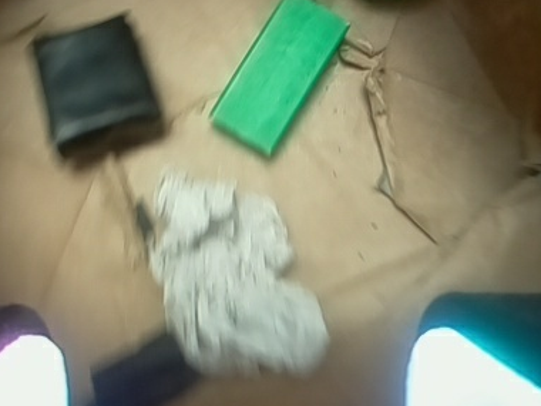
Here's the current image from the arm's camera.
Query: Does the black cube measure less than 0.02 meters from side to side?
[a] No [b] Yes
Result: a
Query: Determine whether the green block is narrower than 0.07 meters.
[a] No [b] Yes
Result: b
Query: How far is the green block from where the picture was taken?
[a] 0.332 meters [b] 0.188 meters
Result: b
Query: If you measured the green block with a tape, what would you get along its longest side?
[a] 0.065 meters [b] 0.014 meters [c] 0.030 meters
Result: a
